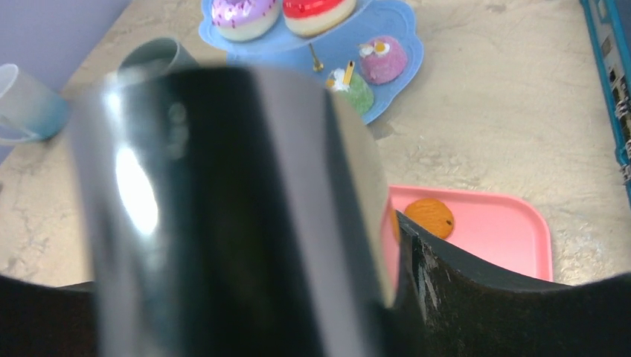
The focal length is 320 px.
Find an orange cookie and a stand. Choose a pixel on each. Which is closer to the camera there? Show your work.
Orange cookie: at (428, 211), depth ≈ 29.0 cm
Stand: at (382, 18), depth ≈ 41.2 cm
Compare the depths: 29.0 < 41.2
Closer to the camera: orange cookie
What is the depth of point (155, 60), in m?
0.427
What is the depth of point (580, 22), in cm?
34.5
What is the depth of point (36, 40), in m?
0.582
